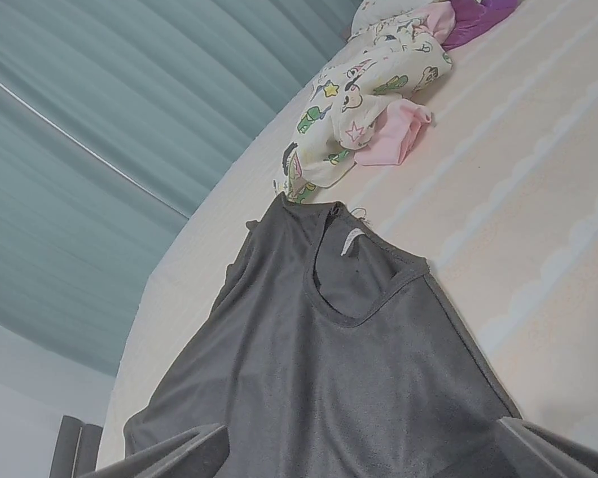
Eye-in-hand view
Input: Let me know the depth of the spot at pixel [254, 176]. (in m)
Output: 0.827m
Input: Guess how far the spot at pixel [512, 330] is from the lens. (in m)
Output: 0.131m
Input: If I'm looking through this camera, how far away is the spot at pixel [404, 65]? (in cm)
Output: 31.4cm
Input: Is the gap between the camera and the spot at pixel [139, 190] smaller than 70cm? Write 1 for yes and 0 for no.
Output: 0
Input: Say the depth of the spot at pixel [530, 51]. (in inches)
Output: 10.2in
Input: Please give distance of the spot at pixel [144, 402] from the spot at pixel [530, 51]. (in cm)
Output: 88.4cm
